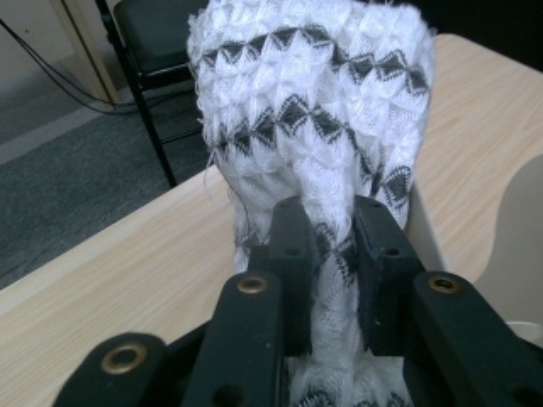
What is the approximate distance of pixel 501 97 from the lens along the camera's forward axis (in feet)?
1.28

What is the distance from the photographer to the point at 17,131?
4.266 feet

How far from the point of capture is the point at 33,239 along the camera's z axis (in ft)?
3.44

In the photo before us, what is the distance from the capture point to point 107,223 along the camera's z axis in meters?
1.07

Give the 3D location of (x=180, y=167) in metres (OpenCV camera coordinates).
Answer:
(-0.286, -0.116, 1.182)

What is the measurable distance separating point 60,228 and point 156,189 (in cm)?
28.4

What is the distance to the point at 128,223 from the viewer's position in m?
0.31

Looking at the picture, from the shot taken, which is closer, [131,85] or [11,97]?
[131,85]

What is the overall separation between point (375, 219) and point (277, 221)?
2.4cm

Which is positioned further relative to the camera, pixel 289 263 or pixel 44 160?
pixel 44 160

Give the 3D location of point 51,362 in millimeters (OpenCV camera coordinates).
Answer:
(-143, 104, 246)

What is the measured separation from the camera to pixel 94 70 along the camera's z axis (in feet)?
4.10

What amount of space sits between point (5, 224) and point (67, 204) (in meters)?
0.17

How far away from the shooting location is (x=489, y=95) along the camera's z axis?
15.48 inches

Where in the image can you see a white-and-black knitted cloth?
(314, 109)

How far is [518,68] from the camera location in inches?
16.57

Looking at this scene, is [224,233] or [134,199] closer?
[224,233]

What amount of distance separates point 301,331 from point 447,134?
0.34 metres
